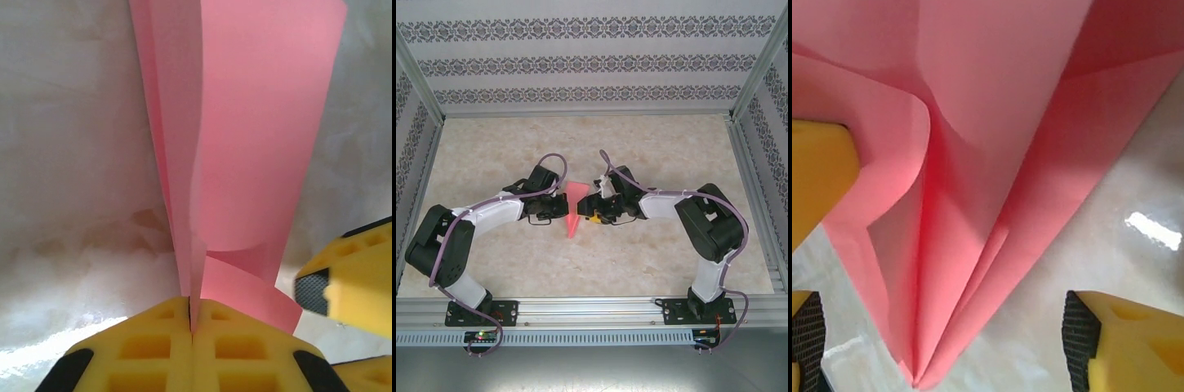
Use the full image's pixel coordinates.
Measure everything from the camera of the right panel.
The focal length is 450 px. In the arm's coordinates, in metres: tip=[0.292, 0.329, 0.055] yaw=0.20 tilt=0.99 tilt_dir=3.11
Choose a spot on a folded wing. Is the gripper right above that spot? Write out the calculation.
Folded wing: at (919, 12)
Where the gripper would land: (1079, 255)
Offset right in the picture ≈ -0.025 m
Offset up in the picture ≈ 0.060 m
Picture right, in the arm's axes = (cos(yaw), sin(yaw)) = (cos(0.20), sin(0.20)) = (0.980, 0.199)
Picture up, in the arm's axes = (-sin(yaw), cos(yaw)) = (-0.199, 0.980)
Move = offset right * picture right + offset up * picture up = -0.025 * (0.980, 0.199) + 0.060 * (-0.199, 0.980) = (-0.036, 0.054) m
Target = tip + move = (0.292, 0.329) + (-0.036, 0.054) = (0.256, 0.383) m
Distance to move = sqrt((-0.036)^2 + 0.054^2) = 0.065 m
Lined up (within 0.02 m)? 0.065 >= 0.02, so no
